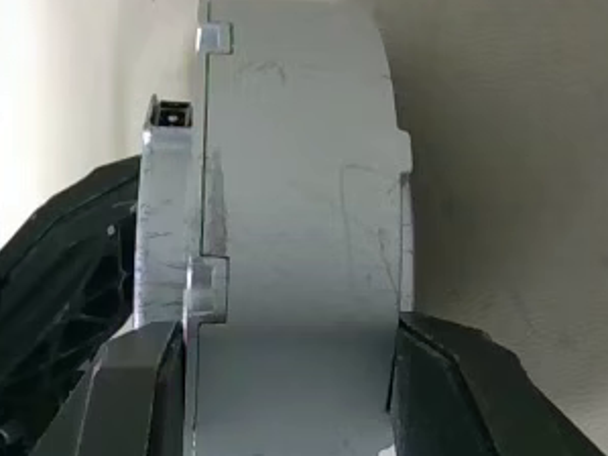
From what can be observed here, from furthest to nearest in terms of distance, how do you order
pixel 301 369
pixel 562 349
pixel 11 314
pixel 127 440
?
1. pixel 11 314
2. pixel 562 349
3. pixel 301 369
4. pixel 127 440

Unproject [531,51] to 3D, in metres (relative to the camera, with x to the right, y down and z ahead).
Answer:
(0.033, -0.025, 0.123)

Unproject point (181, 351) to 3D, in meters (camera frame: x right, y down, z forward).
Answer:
(-0.014, 0.014, 0.092)

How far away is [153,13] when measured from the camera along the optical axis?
24.7cm

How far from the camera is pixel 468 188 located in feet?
0.450

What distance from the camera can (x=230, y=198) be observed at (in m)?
0.096

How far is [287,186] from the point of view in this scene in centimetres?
9.8

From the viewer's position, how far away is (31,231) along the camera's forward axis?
0.161 metres

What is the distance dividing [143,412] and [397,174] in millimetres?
45

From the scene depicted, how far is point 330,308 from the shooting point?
0.308ft

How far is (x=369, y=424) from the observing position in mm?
99

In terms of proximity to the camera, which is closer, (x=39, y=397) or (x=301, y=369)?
(x=301, y=369)

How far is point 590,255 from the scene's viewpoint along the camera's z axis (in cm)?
12.0

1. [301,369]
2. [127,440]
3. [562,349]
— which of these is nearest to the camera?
[127,440]

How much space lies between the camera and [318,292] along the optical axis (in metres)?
0.094

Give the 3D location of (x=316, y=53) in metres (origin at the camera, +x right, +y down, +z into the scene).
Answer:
(0.001, -0.023, 0.108)

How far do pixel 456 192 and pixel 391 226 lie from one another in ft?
0.148

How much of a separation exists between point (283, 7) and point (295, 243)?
0.128 ft

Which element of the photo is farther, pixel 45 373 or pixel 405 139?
pixel 45 373

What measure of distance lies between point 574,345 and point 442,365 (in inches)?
2.01

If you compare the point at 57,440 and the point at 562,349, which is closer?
the point at 57,440

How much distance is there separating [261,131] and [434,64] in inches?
1.98
